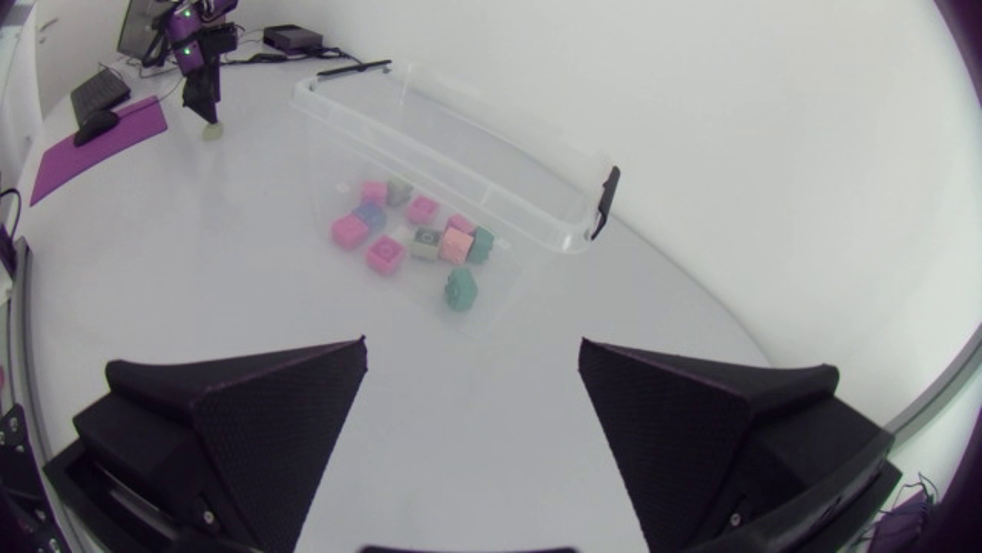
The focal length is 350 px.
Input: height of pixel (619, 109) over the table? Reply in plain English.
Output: It's 18.1 centimetres up.
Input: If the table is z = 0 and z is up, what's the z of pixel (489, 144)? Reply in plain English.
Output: Its height is 12.4 centimetres.
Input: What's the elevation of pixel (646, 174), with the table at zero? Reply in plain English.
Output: Its height is 10.4 centimetres.
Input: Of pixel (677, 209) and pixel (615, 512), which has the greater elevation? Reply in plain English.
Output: Pixel (677, 209) is higher.
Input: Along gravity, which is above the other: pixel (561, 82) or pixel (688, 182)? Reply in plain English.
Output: Pixel (561, 82) is higher.
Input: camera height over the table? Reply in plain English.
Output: The camera is at 29.1 centimetres.
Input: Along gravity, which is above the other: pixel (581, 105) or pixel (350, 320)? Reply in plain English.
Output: Pixel (581, 105) is higher.
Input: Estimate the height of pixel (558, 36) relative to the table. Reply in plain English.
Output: It's 25.1 centimetres up.
